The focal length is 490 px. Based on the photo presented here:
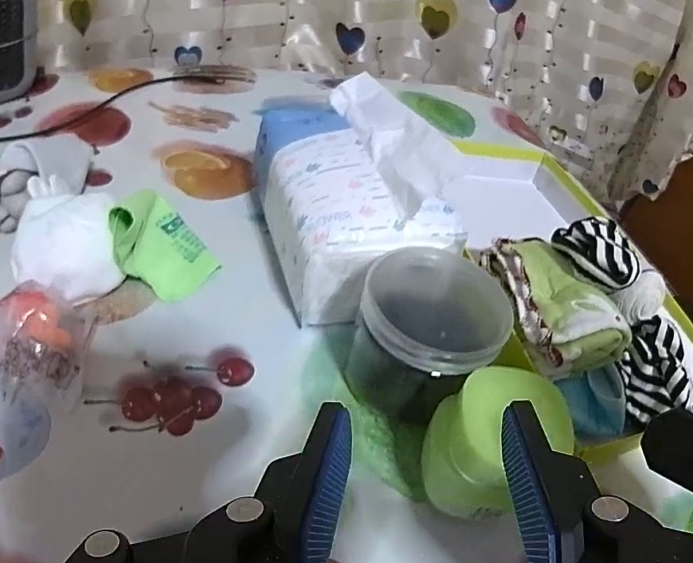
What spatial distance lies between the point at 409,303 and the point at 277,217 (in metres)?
0.103

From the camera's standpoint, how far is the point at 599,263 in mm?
240

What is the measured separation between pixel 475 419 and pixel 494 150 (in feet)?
0.989

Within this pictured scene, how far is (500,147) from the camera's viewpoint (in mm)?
409

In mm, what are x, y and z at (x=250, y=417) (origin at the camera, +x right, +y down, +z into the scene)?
(-46, 62, 220)

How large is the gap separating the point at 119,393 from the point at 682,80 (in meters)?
1.031

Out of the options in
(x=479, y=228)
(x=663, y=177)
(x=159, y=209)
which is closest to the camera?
(x=159, y=209)

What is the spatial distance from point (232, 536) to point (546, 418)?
14.0 cm

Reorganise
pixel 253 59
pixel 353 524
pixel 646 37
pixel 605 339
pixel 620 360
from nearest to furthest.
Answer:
1. pixel 353 524
2. pixel 605 339
3. pixel 620 360
4. pixel 253 59
5. pixel 646 37

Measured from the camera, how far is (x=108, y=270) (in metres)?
0.239

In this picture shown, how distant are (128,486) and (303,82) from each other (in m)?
0.443

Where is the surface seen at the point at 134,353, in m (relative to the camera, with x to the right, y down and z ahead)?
(-0.108, 0.035, 0.230)

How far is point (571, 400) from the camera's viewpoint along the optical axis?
0.745ft

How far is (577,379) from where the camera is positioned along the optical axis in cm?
23.0

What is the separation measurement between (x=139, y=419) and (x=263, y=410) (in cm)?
5.9

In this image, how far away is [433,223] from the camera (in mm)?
245

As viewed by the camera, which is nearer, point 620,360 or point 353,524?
point 353,524

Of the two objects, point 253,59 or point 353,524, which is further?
point 253,59

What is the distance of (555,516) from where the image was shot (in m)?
0.070

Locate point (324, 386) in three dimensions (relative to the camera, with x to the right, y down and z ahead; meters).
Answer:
(-0.012, 0.052, 0.240)

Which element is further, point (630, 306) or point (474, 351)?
point (630, 306)

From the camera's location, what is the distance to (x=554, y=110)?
819 mm

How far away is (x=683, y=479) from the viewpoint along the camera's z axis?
9.6 cm
